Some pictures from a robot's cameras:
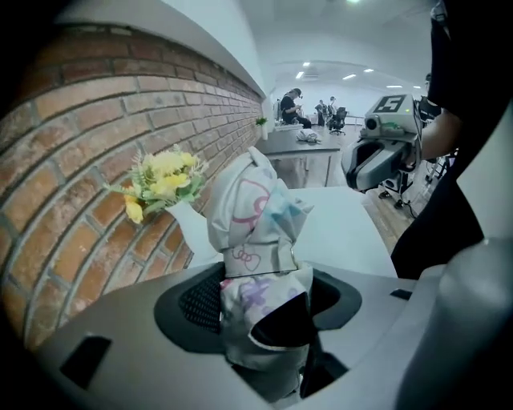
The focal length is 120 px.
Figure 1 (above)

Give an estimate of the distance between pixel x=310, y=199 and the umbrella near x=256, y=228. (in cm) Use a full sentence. The real-world distance between pixel x=310, y=199 and the umbrella near x=256, y=228 is approximately 42.3 centimeters.
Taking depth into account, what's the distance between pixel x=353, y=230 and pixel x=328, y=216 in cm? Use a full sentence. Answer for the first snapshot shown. Measured point to point, pixel x=353, y=230 and pixel x=328, y=216 are 9.3 centimeters apart.
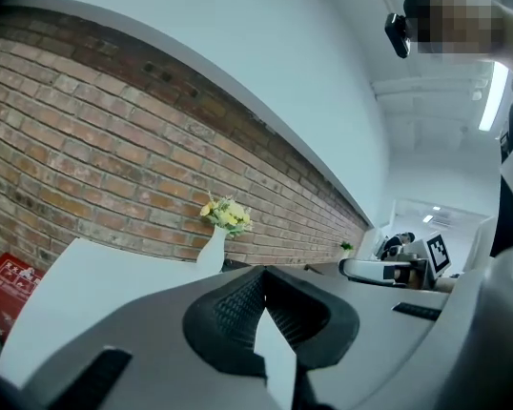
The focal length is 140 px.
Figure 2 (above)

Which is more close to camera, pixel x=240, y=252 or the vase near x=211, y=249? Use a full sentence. Of pixel x=240, y=252 and the vase near x=211, y=249, the camera is closer to the vase near x=211, y=249.
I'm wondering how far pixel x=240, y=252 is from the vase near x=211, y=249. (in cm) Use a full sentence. Between the vase near x=211, y=249 and pixel x=240, y=252, the distance is 20.4 centimeters.
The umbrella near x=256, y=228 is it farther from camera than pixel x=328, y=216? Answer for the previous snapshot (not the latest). No.
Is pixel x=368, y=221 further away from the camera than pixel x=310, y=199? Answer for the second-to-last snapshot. No.
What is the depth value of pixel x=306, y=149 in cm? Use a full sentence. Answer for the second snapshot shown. Seen from the camera, pixel x=306, y=149 lies at a depth of 65.6 centimeters.
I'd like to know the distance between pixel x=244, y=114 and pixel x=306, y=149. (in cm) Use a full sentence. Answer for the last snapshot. A straight line from pixel x=244, y=114 to pixel x=306, y=149 would be 34.0 centimeters long.
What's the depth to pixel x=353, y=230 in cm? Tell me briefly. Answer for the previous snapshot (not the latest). From the lens, pixel x=353, y=230 is about 31.1 centimeters away.
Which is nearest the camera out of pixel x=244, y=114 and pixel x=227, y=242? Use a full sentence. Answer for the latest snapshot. Weighing pixel x=244, y=114 against pixel x=227, y=242 for camera distance, the nearer is pixel x=244, y=114.
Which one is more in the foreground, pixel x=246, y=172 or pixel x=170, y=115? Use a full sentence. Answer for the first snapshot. When pixel x=246, y=172 and pixel x=170, y=115 are compared by distance to the camera, the closer is pixel x=246, y=172.
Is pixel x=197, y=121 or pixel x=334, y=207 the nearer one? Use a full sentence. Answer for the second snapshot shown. From the camera's viewpoint, the closer of pixel x=197, y=121 and pixel x=334, y=207 is pixel x=197, y=121.
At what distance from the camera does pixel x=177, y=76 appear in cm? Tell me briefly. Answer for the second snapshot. From the lens, pixel x=177, y=76 is about 36.0 centimeters away.
